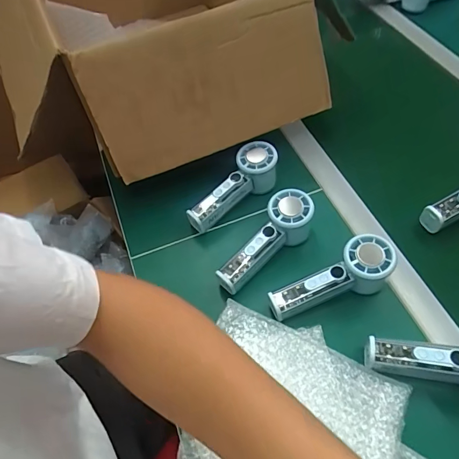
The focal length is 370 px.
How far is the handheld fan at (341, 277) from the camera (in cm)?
45.5
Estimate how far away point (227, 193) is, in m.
0.514
